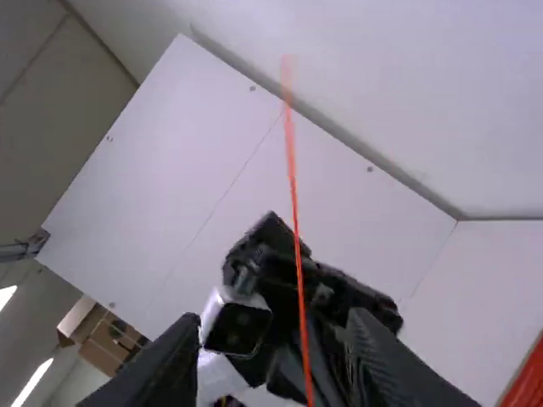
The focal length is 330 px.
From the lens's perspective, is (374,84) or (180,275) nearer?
(374,84)

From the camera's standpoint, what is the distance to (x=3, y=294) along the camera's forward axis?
2.708 metres

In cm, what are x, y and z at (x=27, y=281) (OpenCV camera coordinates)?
(-218.4, 66.5, 293.5)

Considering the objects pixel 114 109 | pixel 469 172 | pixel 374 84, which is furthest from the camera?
pixel 114 109

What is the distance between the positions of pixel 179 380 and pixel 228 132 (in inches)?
36.47

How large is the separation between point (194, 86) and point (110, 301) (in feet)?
2.141

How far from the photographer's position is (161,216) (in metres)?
0.937

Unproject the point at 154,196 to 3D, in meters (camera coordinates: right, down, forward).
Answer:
(-0.333, -0.032, 0.940)

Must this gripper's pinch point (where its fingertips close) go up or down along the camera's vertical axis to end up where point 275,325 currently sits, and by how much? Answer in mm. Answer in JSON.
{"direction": "down", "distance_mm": 57}

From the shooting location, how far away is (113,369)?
270.5cm

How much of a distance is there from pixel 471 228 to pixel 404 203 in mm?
184

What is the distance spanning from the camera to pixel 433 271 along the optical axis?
924 mm

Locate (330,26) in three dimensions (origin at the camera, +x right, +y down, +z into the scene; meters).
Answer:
(0.107, -0.333, 0.609)

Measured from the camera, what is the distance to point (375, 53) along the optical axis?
59.6cm

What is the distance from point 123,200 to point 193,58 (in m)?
0.459

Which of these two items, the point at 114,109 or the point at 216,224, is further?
the point at 114,109

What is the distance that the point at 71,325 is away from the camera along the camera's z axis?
2.768 m

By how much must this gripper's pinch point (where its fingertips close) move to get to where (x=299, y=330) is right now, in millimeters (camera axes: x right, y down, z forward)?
(18, 52, 141)

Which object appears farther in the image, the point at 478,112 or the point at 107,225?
the point at 107,225

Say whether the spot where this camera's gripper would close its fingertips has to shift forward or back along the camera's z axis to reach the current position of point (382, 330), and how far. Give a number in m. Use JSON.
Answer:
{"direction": "back", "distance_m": 0.017}

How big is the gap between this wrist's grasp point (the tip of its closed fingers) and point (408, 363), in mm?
41

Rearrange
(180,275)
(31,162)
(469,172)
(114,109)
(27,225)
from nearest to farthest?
(469,172) → (180,275) → (31,162) → (27,225) → (114,109)

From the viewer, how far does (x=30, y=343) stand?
3441 mm

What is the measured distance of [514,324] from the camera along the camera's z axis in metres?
0.586

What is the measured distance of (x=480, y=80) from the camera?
0.497 meters

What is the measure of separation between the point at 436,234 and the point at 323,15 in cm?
67.8

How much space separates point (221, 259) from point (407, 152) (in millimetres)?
572
